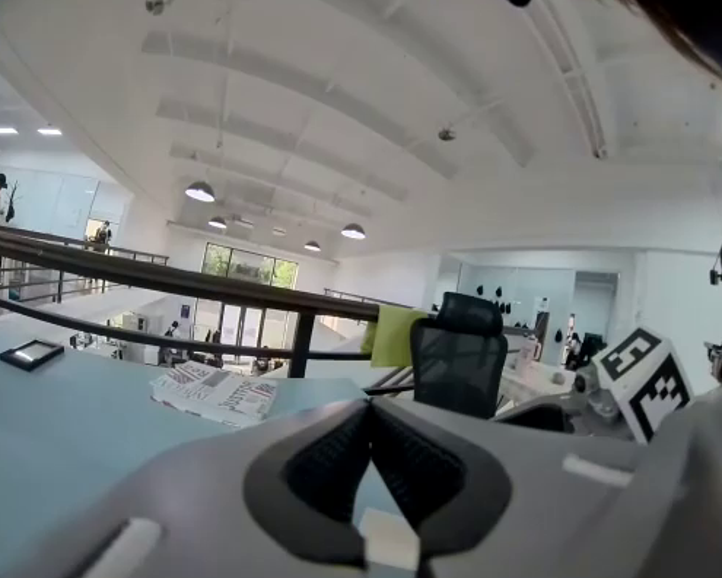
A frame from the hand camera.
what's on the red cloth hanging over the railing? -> the cloth is yellow-green, not red.
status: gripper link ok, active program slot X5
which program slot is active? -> the active program slot is X5.
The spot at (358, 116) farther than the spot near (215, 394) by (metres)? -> roughly 2.45 m
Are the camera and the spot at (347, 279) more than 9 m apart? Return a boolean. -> false
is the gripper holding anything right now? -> it doesn't look like it's gripping anything.
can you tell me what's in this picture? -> a gripper is over a light blue table with some printed paper item and a small black frame-like object on it, with an office chair, a railing and a big white room with hanging lamps behind.
